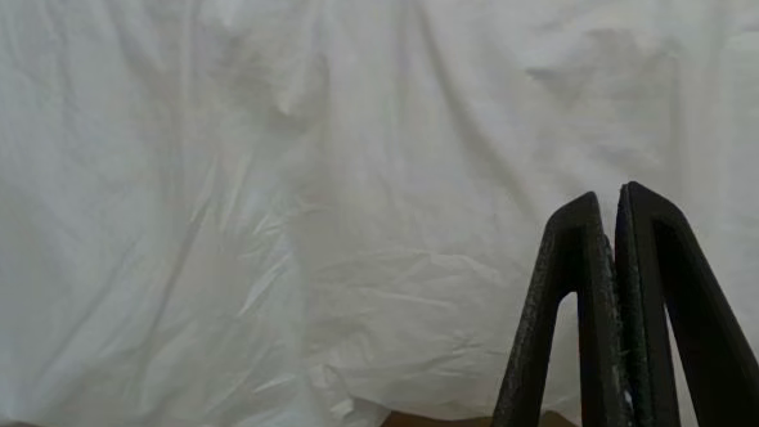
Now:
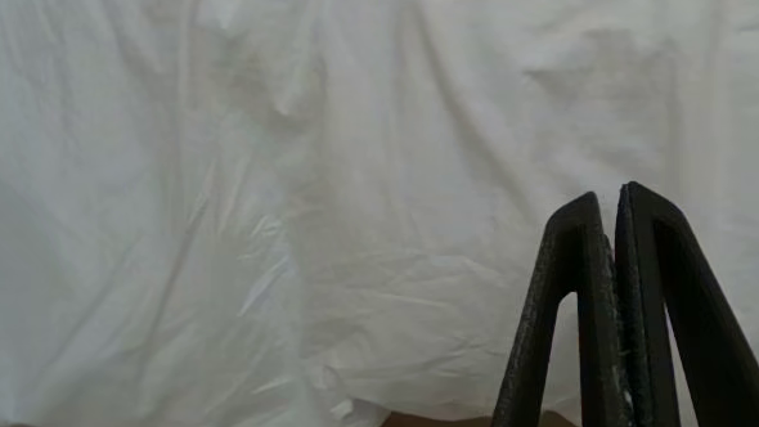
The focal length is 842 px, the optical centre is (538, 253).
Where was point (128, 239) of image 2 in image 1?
[129, 238]
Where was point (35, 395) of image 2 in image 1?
[35, 393]
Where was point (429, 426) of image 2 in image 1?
[429, 425]
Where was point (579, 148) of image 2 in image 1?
[581, 148]
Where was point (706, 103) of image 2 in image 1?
[709, 103]
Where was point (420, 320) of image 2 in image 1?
[421, 320]
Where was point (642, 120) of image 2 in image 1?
[644, 120]
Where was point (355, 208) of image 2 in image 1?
[357, 208]
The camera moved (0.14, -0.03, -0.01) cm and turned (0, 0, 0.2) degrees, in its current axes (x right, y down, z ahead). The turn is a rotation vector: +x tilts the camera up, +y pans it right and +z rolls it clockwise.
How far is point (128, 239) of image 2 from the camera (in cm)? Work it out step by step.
Same point in image 1: (129, 238)
Lens distortion: small
Corrected for the turn = (129, 238) rotated by (0, 0, -0.2) degrees = (129, 239)
Shift in x = 129 − 128 = 1 px, too small to triangulate
Depth by eye ≈ 59.0 cm
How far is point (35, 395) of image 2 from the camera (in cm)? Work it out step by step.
Same point in image 1: (35, 393)
Lens distortion: small
Corrected for the turn = (35, 393) rotated by (0, 0, -0.2) degrees = (35, 395)
Shift in x = 35 − 35 = 0 px, too small to triangulate
Depth by eye ≈ 62.3 cm
